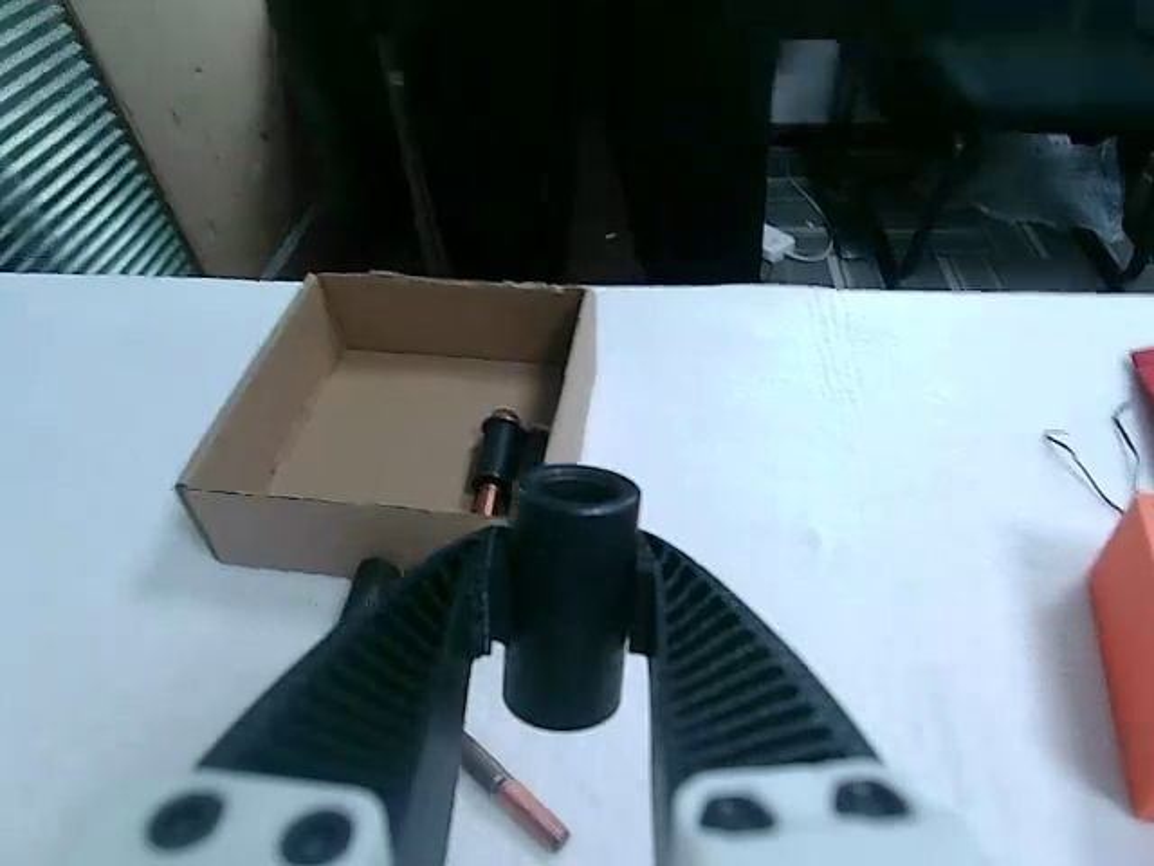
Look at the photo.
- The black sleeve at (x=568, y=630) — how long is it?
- about 4.5 cm
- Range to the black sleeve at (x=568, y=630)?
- about 13.3 cm
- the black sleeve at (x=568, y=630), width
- about 2.1 cm
